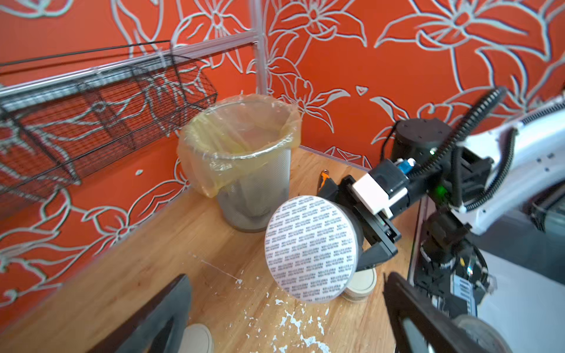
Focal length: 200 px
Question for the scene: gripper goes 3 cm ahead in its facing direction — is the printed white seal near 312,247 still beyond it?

yes

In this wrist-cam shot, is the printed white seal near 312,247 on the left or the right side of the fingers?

right

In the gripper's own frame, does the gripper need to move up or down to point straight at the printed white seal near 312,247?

down

